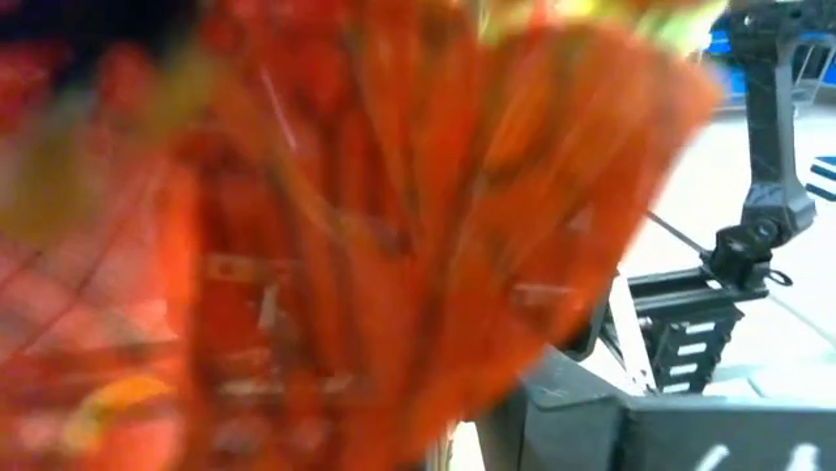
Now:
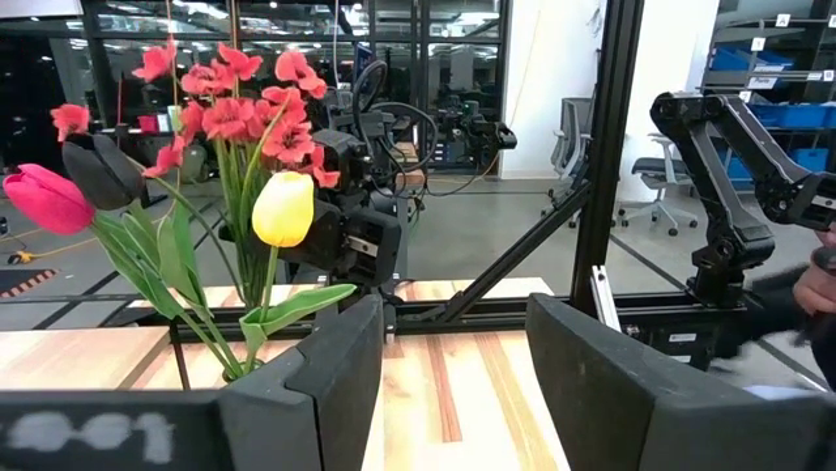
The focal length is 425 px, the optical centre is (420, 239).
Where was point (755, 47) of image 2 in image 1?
out of view
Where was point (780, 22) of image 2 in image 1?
out of view
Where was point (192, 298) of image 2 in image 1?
out of view
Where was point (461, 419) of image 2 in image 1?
out of view
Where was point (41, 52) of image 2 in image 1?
out of view
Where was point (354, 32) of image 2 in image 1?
out of view
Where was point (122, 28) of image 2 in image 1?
out of view
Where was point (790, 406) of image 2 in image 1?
on the gripper
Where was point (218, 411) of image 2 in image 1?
on the gripper
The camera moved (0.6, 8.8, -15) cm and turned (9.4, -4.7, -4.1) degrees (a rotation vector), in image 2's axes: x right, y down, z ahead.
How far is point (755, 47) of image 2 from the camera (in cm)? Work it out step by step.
In image 1: out of view, so can't triangulate
Estimated depth ≈ 368.7 cm
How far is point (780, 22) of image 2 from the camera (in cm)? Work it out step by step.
In image 1: out of view, so can't triangulate
Estimated depth ≈ 371.2 cm
